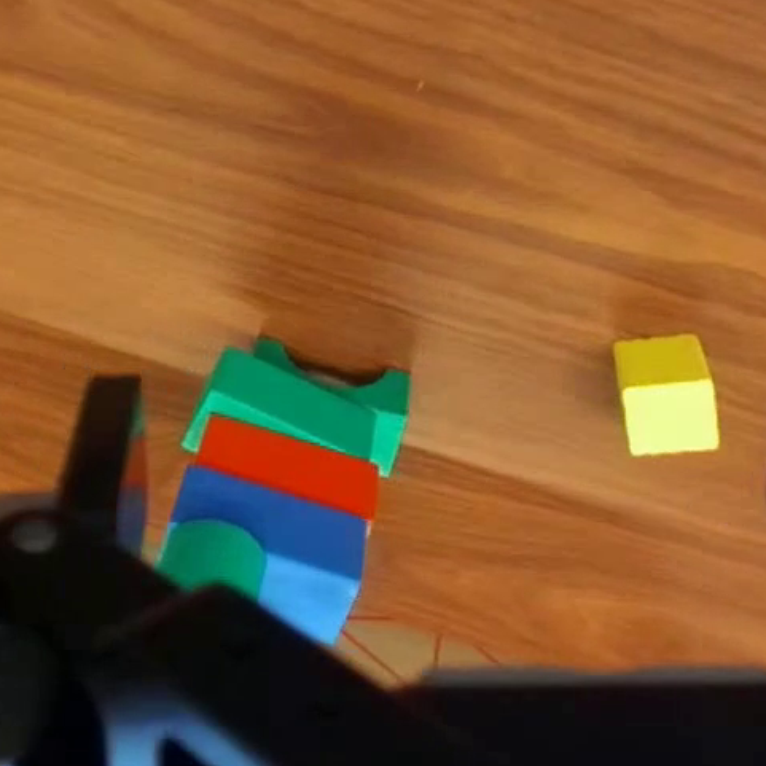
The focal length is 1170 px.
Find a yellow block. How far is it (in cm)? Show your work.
Location: (661, 365)
Edge pixels: (660, 338), (673, 452)
Size in the image = sqrt((673 - 660)^2 + (452 - 338)^2) = 115 px
True size: about 4.0 cm
Distance = focal length * true size / size in the image = 1170 * 4.0 / 115 = 40.7 cm
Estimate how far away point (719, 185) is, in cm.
39.0
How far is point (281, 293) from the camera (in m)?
0.44
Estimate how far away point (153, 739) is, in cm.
9.0
